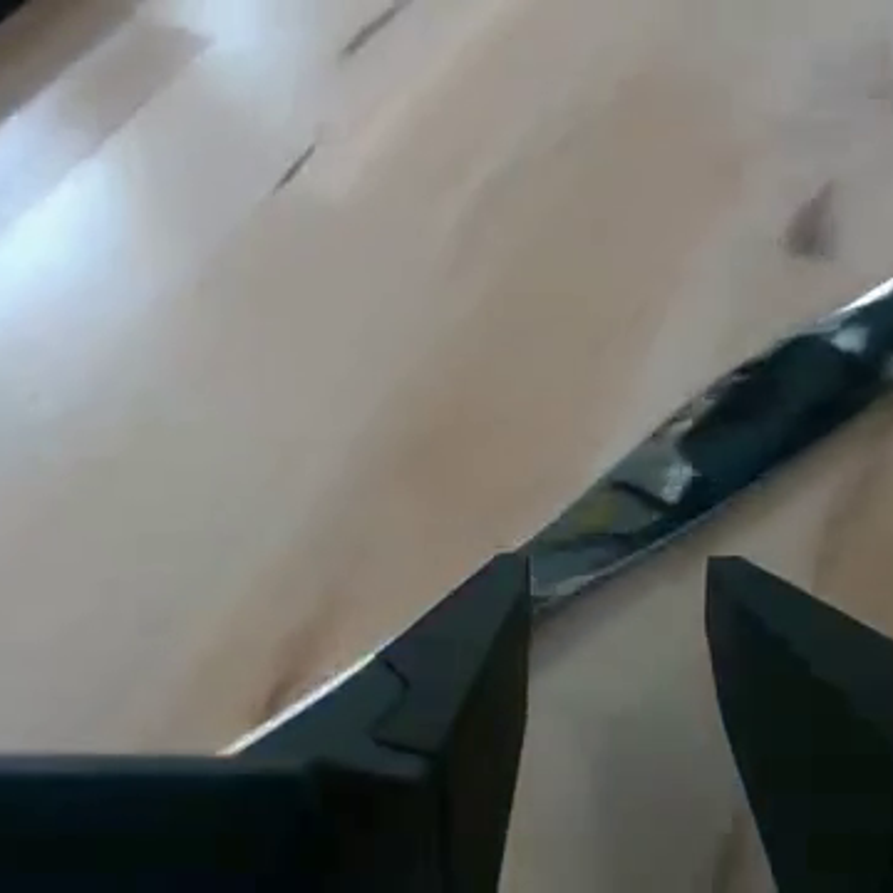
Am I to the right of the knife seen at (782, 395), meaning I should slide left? No
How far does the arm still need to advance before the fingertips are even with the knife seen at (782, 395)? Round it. Roughly 0.03 m
